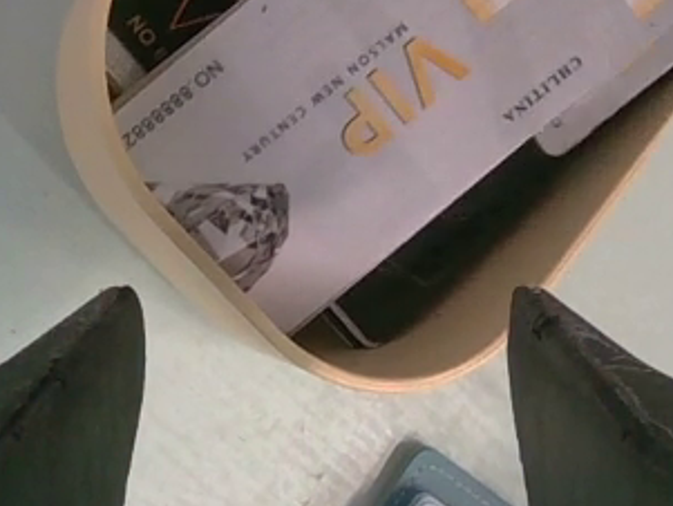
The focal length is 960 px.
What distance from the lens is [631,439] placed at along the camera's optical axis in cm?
8.8

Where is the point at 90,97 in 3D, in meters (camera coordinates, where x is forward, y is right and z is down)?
(0.150, -0.039, -0.024)

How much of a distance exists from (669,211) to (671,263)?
0.045 feet

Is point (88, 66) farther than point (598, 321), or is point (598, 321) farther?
point (598, 321)

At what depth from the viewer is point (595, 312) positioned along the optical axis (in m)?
0.25

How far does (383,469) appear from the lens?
221 mm

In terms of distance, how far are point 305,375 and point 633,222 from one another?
3.96 inches

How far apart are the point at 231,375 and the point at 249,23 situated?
0.07 m

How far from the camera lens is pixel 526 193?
21.1 cm

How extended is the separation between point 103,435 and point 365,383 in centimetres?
5.7

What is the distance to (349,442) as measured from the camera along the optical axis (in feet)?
0.71

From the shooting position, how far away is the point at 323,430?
213mm

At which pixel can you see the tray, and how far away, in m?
(101, 133), 0.150 m

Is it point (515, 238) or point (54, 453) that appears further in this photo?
point (515, 238)

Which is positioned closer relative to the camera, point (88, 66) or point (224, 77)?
point (88, 66)

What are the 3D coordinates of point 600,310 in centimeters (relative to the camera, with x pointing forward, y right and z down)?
(24.8, 6.8, 1.4)

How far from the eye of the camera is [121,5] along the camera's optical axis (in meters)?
0.17

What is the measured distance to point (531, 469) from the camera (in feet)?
0.43
